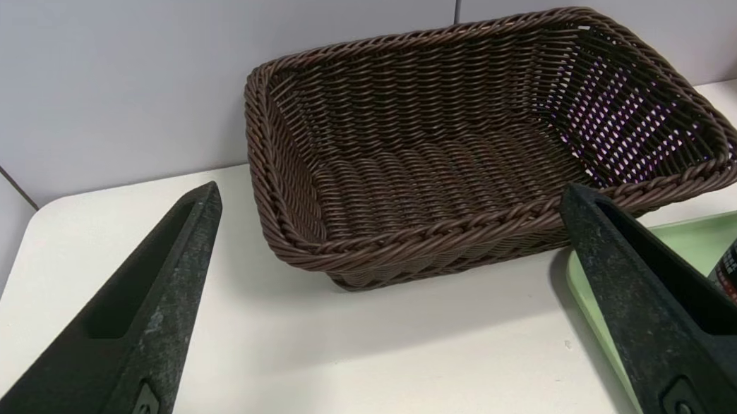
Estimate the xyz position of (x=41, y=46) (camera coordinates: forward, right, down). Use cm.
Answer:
(31.6, -23.6, -11.6)

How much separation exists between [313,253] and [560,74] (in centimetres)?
29.0

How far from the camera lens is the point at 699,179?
268mm

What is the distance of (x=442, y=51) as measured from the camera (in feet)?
1.21

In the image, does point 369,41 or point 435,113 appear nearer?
point 369,41

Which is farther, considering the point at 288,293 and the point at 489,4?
the point at 489,4

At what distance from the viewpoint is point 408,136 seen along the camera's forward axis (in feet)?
1.37

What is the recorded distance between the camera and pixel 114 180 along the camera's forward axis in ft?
1.37

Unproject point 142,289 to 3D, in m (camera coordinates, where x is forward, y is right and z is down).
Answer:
(0.081, -0.041, 0.015)

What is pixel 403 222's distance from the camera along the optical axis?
36.5cm

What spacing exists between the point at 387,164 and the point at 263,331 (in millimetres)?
178

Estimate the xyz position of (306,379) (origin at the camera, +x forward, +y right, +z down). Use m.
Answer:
(0.299, -0.041, 0.114)

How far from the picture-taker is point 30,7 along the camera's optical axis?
11.69 inches

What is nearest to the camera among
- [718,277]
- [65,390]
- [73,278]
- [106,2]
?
[65,390]

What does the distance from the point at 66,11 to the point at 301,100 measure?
0.575ft

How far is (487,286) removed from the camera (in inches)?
13.29

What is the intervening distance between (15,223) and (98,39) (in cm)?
19.6

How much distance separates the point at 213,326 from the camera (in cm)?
32.5

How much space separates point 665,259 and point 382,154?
0.34 meters

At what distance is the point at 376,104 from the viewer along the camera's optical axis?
1.279ft

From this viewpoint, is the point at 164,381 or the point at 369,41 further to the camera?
the point at 369,41

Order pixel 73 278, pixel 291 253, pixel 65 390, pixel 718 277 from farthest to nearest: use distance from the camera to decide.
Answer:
pixel 73 278
pixel 718 277
pixel 291 253
pixel 65 390

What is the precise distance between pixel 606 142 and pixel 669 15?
5.70 inches
